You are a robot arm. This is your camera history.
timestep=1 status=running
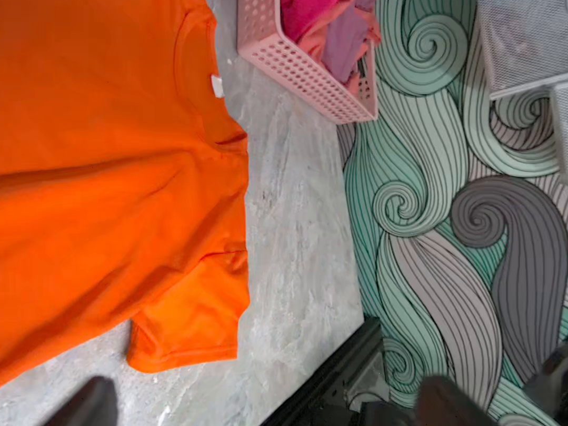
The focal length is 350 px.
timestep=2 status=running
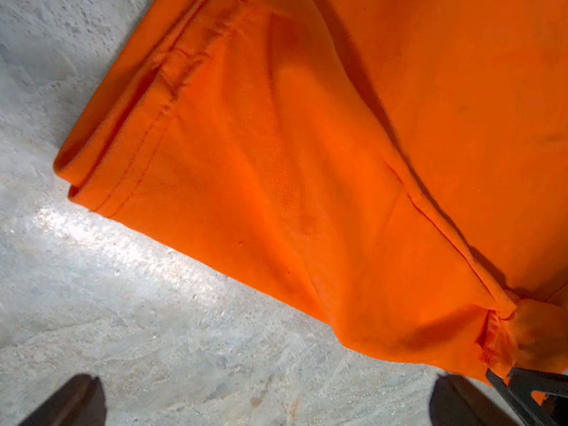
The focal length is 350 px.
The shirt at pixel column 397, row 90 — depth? 7.3 inches.
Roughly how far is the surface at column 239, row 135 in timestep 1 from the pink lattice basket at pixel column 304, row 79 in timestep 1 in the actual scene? 6.2 inches.
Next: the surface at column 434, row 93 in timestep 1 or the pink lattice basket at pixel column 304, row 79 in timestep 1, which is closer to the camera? The pink lattice basket at pixel column 304, row 79 in timestep 1.
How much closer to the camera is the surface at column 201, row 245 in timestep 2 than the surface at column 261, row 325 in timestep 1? 12.0 inches.
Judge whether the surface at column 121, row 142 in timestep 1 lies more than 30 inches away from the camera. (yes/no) No.
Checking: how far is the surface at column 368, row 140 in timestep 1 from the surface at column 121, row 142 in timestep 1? 21.8 inches.
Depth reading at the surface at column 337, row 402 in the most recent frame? 12.2 inches.
